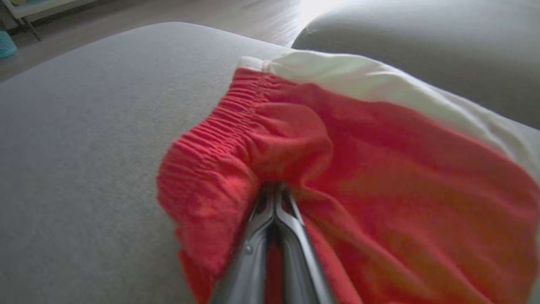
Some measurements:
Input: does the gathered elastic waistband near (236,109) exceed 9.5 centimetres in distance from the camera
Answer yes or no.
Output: Yes.
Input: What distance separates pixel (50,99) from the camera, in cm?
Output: 24.7
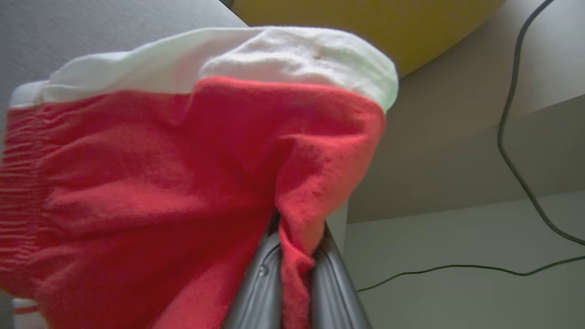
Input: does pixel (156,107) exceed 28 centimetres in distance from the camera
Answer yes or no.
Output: No.
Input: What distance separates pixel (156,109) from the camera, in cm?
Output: 13.9
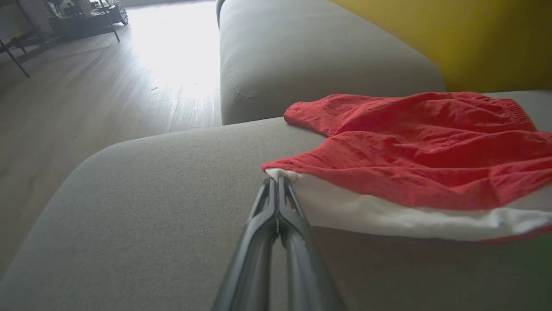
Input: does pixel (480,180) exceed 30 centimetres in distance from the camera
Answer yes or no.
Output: No.
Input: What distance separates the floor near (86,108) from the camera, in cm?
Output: 99.1
